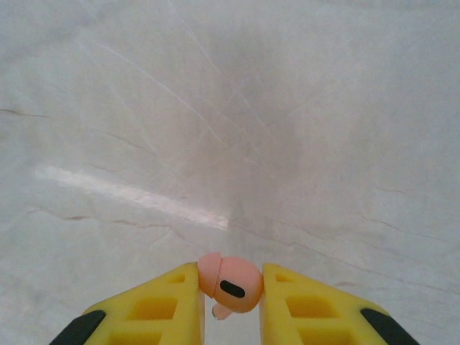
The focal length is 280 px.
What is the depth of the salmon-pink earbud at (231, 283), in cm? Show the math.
Physical size ≈ 1.6 cm
Endpoints: (223, 258), (240, 312)
Size in pixels = √((240 − 223)² + (312 − 258)²) = 57 px
Distance = focal length × physical size ÷ size in pixels = 280 × 1.6 ÷ 57 = 7.9 cm
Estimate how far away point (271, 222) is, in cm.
13.4
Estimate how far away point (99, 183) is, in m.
0.131
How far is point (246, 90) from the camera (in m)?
0.112
